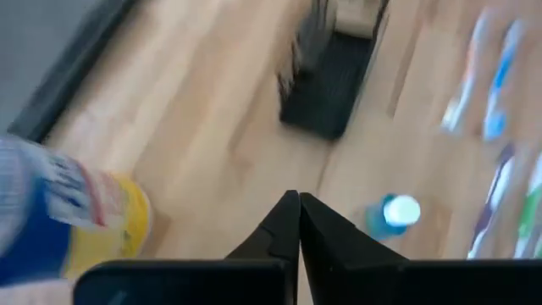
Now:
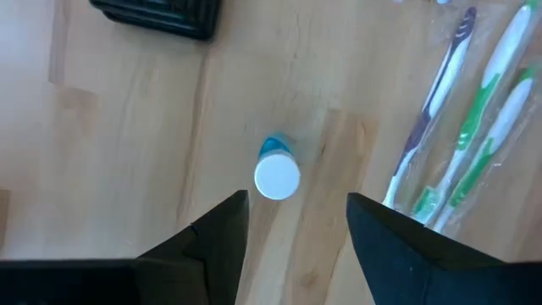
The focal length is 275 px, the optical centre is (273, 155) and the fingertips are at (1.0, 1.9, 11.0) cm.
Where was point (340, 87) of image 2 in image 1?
[419, 182]
